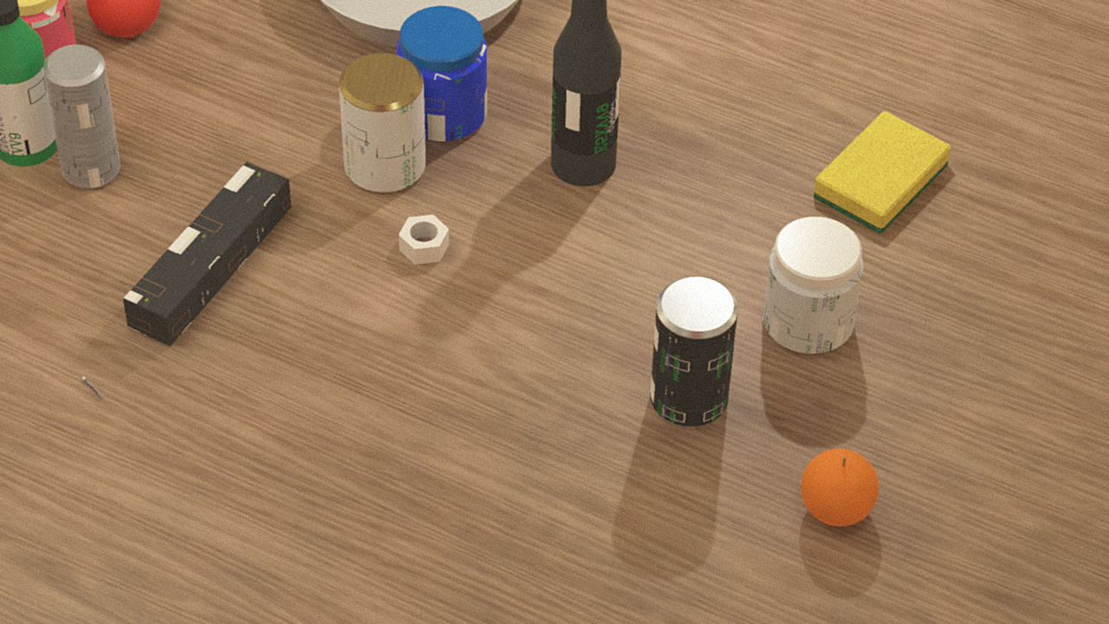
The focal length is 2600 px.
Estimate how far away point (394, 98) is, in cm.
226.7
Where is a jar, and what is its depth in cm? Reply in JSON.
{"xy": [448, 69], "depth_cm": 231.8}
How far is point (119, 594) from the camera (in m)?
2.048
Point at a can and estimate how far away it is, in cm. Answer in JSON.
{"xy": [693, 351], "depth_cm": 209.2}
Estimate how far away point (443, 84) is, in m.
2.327
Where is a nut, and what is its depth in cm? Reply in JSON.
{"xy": [424, 230], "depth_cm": 230.1}
